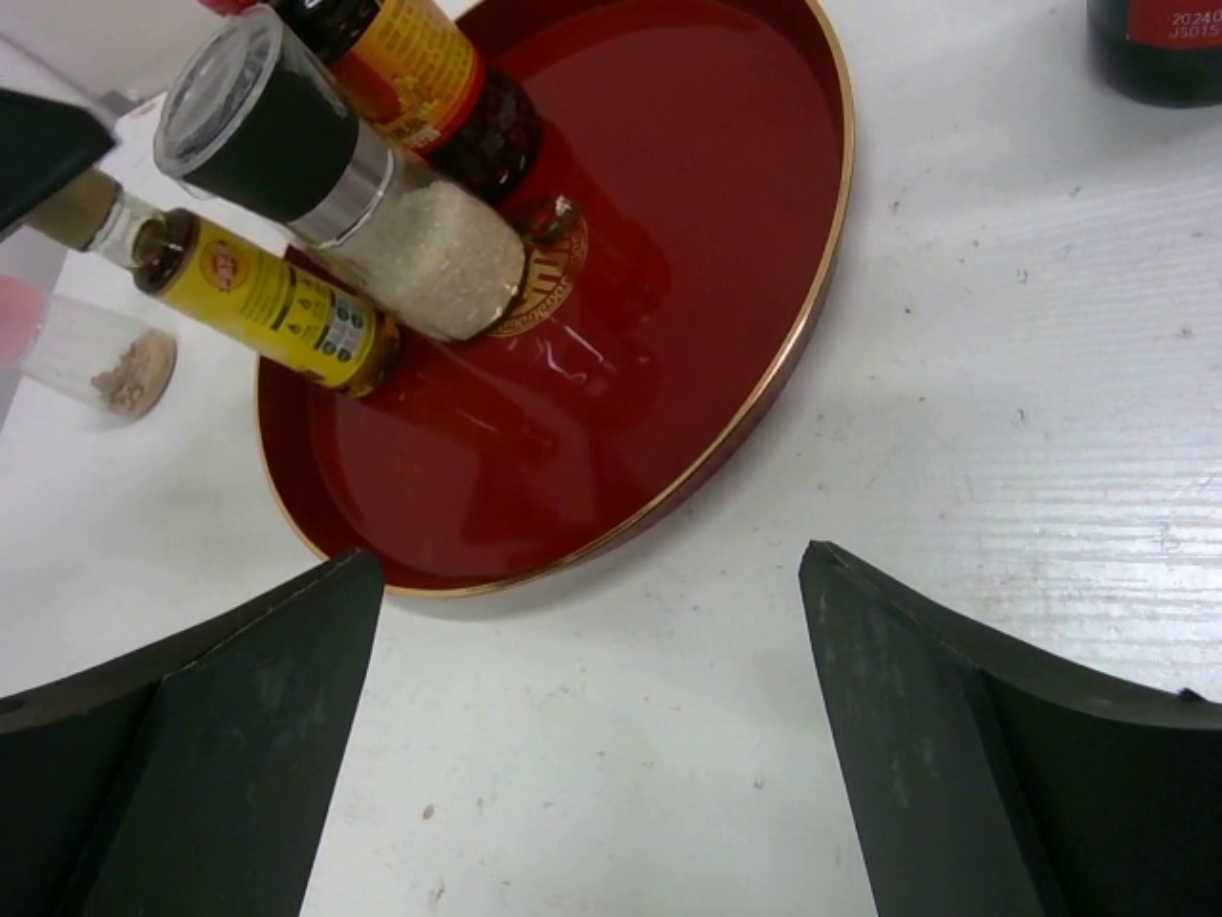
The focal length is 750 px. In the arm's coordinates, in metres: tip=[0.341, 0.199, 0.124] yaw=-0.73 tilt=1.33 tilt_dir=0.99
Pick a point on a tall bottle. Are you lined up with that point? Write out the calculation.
Tall bottle: at (188, 262)
Where the gripper would land if lowered straight down: (772, 642)
Offset right in the picture ≈ -0.170 m
Offset up in the picture ≈ 0.139 m
Picture right, in the arm's axes = (cos(yaw), sin(yaw)) = (cos(-0.73), sin(-0.73)) = (0.745, -0.667)
Picture up, in the arm's axes = (-sin(yaw), cos(yaw)) = (0.667, 0.745)
Move = offset right × picture right + offset up × picture up = -0.170 × (0.745, -0.667) + 0.139 × (0.667, 0.745) = (-0.034, 0.217) m
Target = tip + move = (0.341, 0.199) + (-0.034, 0.217) = (0.307, 0.416) m
Length of the move = √((-0.034)² + 0.217²) = 0.220 m
Lined up (within 0.02 m)? 0.220 ≥ 0.02, so no
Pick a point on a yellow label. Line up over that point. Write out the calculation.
Yellow label: at (243, 291)
Where the gripper would land if lowered straight down: (772, 642)
Offset right in the picture ≈ -0.169 m
Offset up in the picture ≈ 0.140 m
Picture right, in the arm's axes = (cos(yaw), sin(yaw)) = (cos(-0.73), sin(-0.73)) = (0.745, -0.667)
Picture up, in the arm's axes = (-sin(yaw), cos(yaw)) = (0.667, 0.745)
Move = offset right × picture right + offset up × picture up = -0.169 × (0.745, -0.667) + 0.140 × (0.667, 0.745) = (-0.033, 0.217) m
Target = tip + move = (0.341, 0.199) + (-0.033, 0.217) = (0.308, 0.416) m
Length of the move = √((-0.033)² + 0.217²) = 0.219 m
Lined up already (within 0.02 m)? 0.219 ≥ 0.02, so no
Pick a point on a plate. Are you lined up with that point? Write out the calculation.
Plate: at (510, 453)
Where the gripper would land if lowered straight down: (772, 642)
Offset right in the picture ≈ -0.097 m
Offset up in the picture ≈ 0.083 m
Picture right, in the arm's axes = (cos(yaw), sin(yaw)) = (cos(-0.73), sin(-0.73)) = (0.745, -0.667)
Picture up, in the arm's axes = (-sin(yaw), cos(yaw)) = (0.667, 0.745)
Move = offset right × picture right + offset up × picture up = -0.097 × (0.745, -0.667) + 0.083 × (0.667, 0.745) = (-0.017, 0.127) m
Target = tip + move = (0.341, 0.199) + (-0.017, 0.127) = (0.324, 0.326) m
Length of the move = √((-0.017)² + 0.127²) = 0.128 m
Lined up (within 0.02 m)? 0.128 ≥ 0.02, so no
